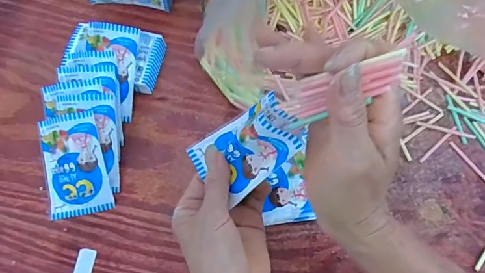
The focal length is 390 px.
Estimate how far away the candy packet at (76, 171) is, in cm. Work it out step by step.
Edge pixels: (65, 114), (83, 215)
True size ≈ 10.7 cm
Apparent size = √((83 - 65)² + (215 - 114)²) = 103 px
Distance from the camera = focal length · true size / apparent size = 390 · 10.7 / 103 = 40.5 cm
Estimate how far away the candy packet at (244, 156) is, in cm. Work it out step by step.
Edge pixels: (192, 162), (278, 103)
True size ≈ 8.0 cm
Apparent size = √((278 - 192)² + (162 - 103)²) = 104 px
Distance from the camera = focal length · true size / apparent size = 390 · 8.0 / 104 = 30.0 cm
